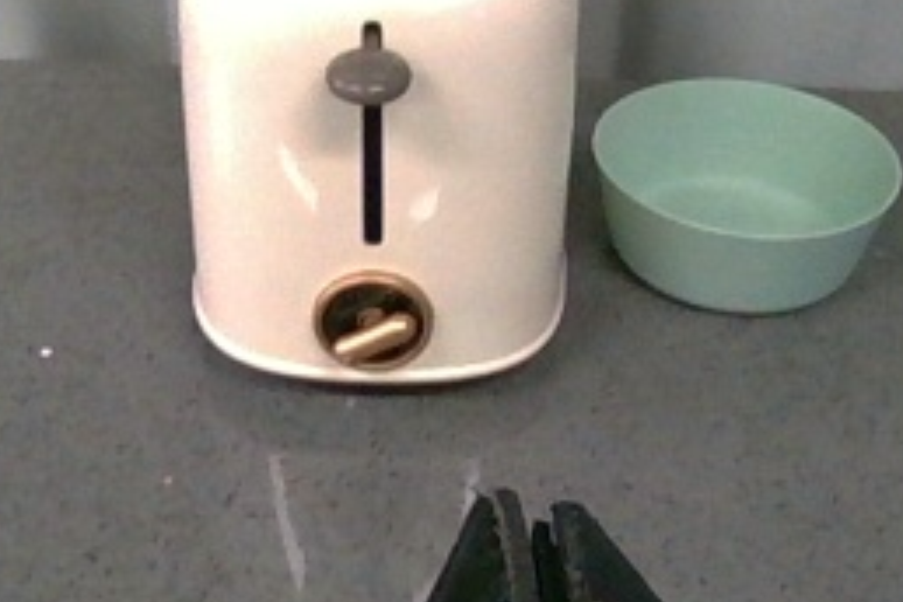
with the sage green bowl at 743,194 as reference, is the glossy cream two-slot toaster up or down in the image
up
In the picture, would the sage green bowl at 743,194 be moved right or left to get to the glossy cream two-slot toaster?
left
Is the sage green bowl at 743,194 wider than a width of 260 mm?
no
compared to the sage green bowl at 743,194, is the glossy cream two-slot toaster closer to or farther from the camera?
closer
